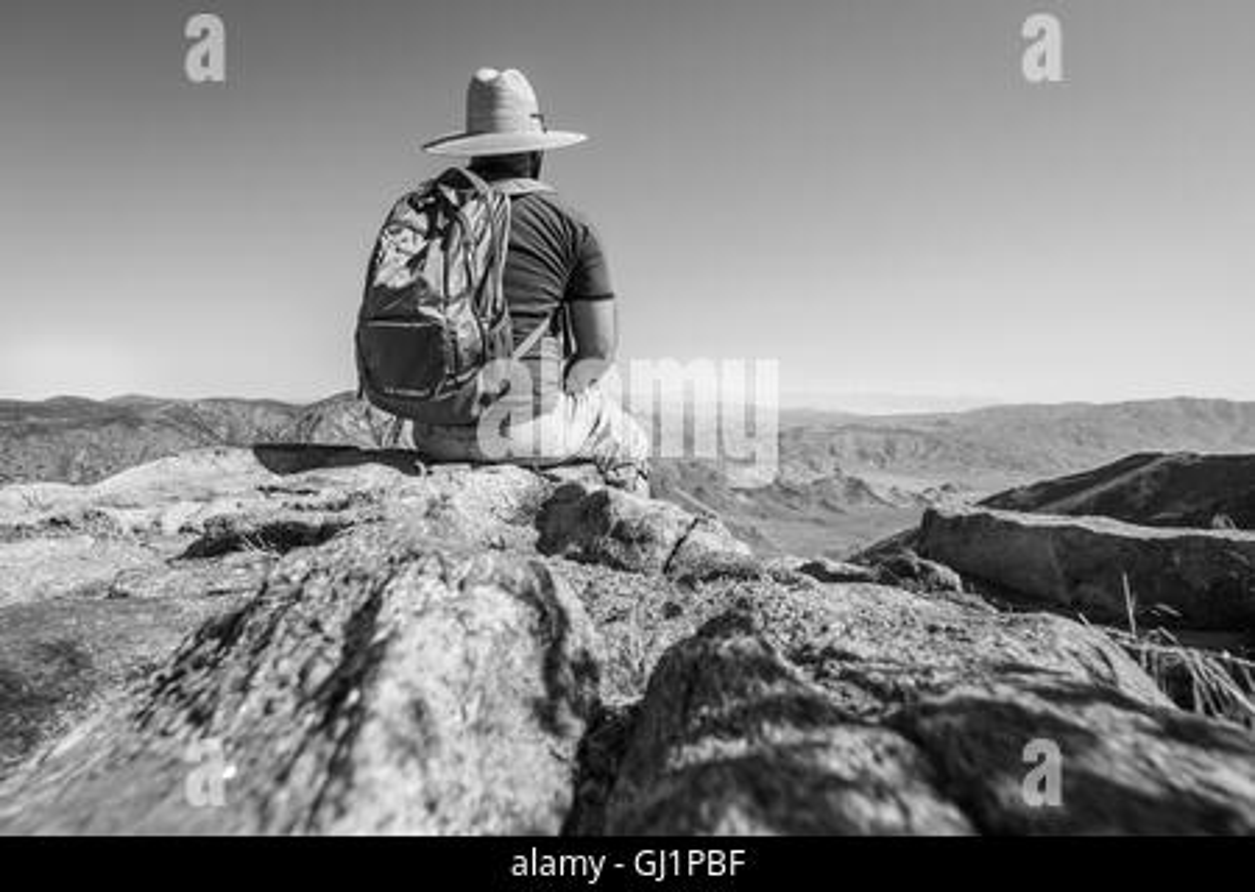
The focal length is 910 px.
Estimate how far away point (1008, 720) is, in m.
0.776
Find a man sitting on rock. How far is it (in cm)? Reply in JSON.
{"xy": [531, 288], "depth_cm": 204.4}
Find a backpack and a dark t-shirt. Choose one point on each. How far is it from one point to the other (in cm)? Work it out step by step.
Backpack: pixel (439, 302), depth: about 188.0 cm
Dark t-shirt: pixel (550, 263), depth: about 206.4 cm
Difference across the image: about 24.6 cm
Depth difference = 206.4 - 188.0 = 18.4 cm
Straight-line distance = sqrt(difference across the image^2 + depth difference^2) = sqrt(24.6^2 + 18.4^2) = 30.7 cm
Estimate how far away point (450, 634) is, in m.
0.870
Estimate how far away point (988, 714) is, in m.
0.781
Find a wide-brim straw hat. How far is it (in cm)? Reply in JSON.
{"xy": [500, 121], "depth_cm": 208.4}
